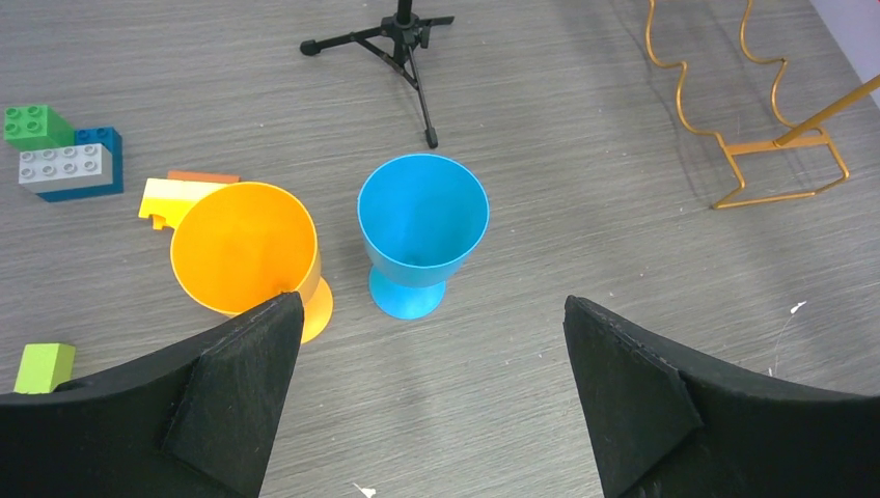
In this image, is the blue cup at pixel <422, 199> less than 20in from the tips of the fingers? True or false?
true
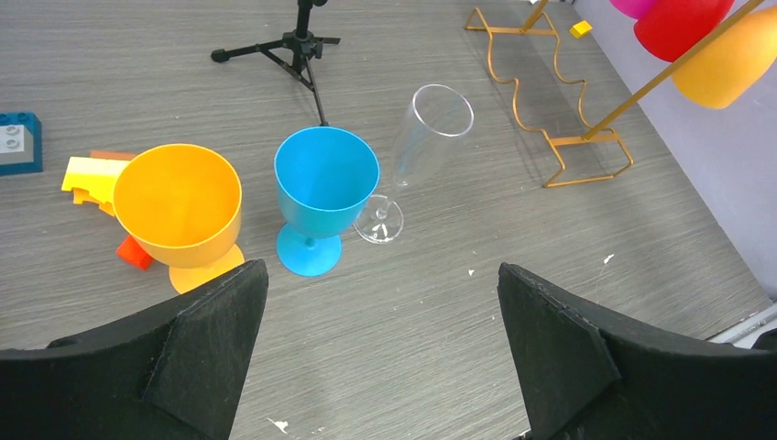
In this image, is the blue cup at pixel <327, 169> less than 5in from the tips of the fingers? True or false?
false
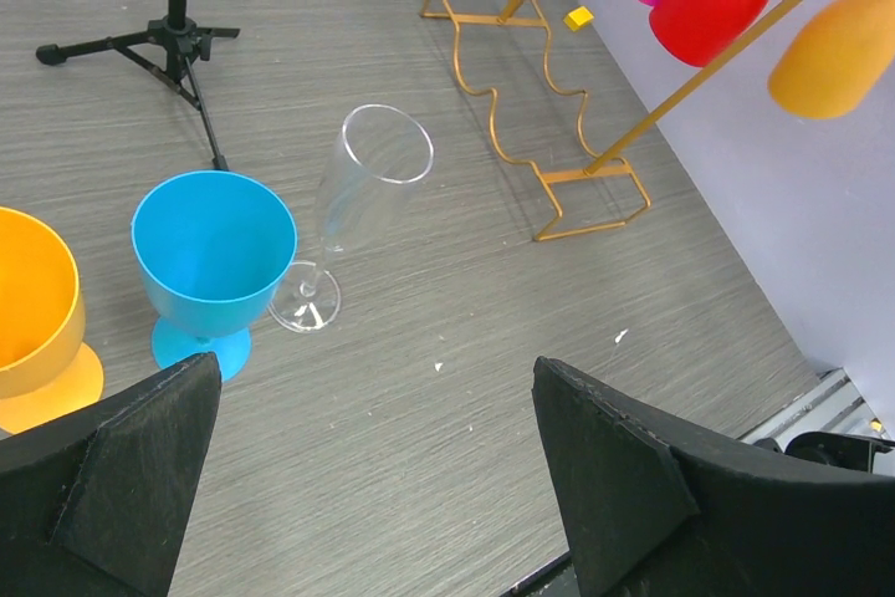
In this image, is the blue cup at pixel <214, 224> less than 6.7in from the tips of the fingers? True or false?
false
